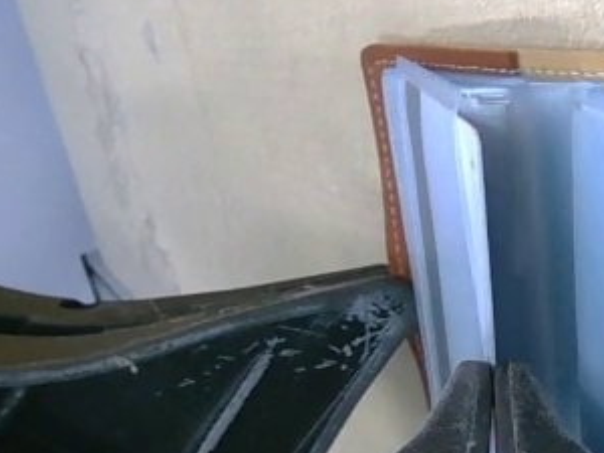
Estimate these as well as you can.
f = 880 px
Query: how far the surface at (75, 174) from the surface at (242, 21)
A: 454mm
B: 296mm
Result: A
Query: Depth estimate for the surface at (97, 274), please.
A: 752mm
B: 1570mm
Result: A
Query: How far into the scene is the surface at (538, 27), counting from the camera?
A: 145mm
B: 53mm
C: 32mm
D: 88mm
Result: A
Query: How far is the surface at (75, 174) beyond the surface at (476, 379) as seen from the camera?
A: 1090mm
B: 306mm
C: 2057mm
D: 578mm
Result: D
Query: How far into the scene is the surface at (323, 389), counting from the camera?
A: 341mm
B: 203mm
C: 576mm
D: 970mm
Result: B
